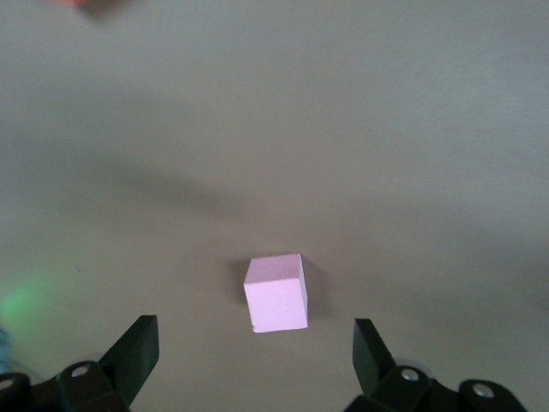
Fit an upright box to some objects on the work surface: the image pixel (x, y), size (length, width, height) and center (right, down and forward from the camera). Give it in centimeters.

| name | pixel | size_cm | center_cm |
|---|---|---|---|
| pink cube | [274, 287] | [6.5, 6.1, 6.3] | [0.6, 9.3, 37.5] |

